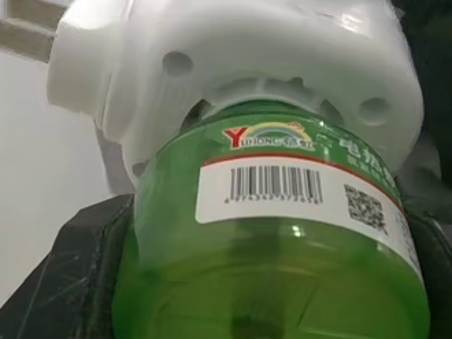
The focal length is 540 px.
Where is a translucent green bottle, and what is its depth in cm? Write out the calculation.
Location: (270, 294)
Edge pixels: (123, 255), (415, 255)
Size in pixels = 415 − 123 = 292 px
Physical size ≈ 3.8 cm
Depth = focal length × physical size / size in pixels = 540 × 3.8 / 292 = 7.0 cm
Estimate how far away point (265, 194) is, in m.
0.067
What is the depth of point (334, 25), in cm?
9.4
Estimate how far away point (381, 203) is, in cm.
7.2
